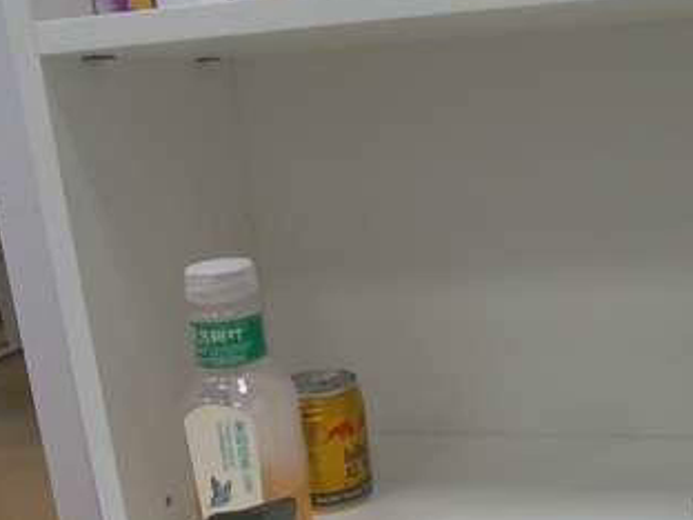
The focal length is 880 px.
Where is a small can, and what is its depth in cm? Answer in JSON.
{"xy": [329, 396], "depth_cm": 61.3}
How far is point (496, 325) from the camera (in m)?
0.721
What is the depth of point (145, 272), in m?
0.586
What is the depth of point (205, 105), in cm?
66.6
